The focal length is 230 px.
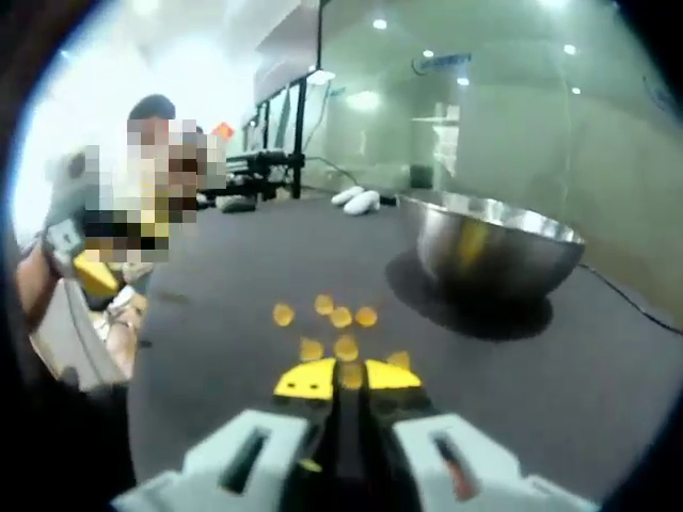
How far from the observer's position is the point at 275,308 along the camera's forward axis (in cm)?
16.1

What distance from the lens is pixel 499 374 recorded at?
113 millimetres

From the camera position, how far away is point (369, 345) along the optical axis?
145 millimetres

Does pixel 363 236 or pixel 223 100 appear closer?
pixel 363 236

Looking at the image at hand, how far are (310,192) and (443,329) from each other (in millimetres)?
1331

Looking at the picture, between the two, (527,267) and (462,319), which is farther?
(462,319)

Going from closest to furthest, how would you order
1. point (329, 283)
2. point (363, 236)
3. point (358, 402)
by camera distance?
1. point (358, 402)
2. point (329, 283)
3. point (363, 236)

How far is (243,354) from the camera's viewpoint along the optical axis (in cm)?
12.4

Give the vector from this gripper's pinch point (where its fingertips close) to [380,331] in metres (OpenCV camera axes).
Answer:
(0.009, -0.002, 0.032)

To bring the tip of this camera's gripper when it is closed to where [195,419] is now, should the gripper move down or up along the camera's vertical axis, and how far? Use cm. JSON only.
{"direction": "down", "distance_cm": 2.8}

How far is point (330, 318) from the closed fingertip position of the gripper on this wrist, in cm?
5.2

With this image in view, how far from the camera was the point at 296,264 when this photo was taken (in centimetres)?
25.8

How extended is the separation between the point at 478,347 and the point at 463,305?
5.8 centimetres

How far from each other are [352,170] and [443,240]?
0.977m

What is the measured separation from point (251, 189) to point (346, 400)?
1745 mm

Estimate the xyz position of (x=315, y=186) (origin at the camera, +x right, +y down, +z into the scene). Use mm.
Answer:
(-233, -463, 1352)

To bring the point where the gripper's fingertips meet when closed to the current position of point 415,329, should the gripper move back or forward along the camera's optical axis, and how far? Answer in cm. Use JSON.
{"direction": "forward", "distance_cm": 3.5}

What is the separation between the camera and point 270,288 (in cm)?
20.2

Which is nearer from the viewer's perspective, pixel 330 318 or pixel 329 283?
pixel 330 318

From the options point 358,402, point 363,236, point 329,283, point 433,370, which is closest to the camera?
point 358,402

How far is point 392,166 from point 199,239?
0.730 m

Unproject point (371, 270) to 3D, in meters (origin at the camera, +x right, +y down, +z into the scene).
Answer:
(0.022, 0.012, 0.254)

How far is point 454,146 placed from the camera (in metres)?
0.581

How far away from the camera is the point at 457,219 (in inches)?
4.87

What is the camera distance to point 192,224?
0.408 meters

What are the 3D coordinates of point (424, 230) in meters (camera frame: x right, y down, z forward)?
(0.052, -0.021, 0.157)

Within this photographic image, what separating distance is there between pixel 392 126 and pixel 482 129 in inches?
14.89
